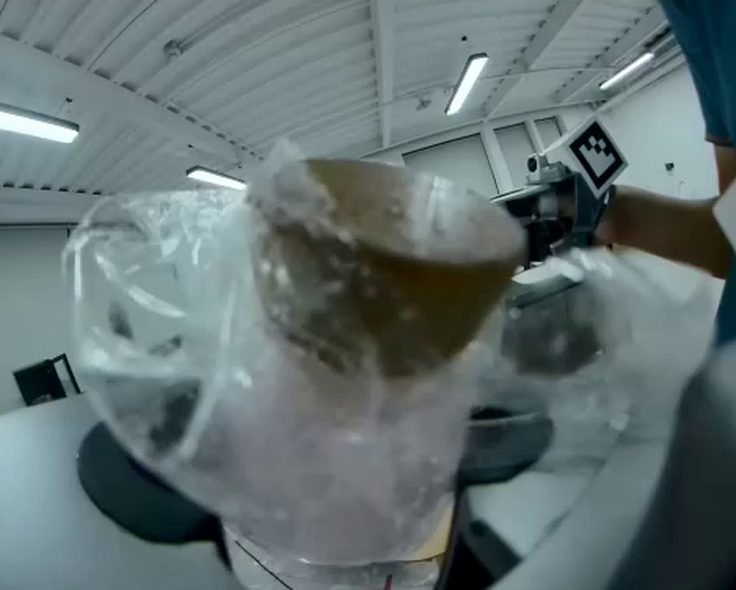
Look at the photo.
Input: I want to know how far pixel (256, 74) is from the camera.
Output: Pixel (256, 74) is at a depth of 1.29 m.
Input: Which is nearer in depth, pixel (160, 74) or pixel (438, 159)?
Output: Of the two, pixel (160, 74) and pixel (438, 159), the one nearest the camera is pixel (160, 74).
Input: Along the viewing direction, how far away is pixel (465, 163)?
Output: The scene depth at pixel (465, 163) is 3.88 m.
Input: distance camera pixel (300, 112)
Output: The photo places pixel (300, 112) at a depth of 2.10 m.
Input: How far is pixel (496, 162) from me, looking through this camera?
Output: The scene depth at pixel (496, 162) is 3.76 m.
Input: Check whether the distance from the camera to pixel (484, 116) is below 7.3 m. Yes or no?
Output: Yes
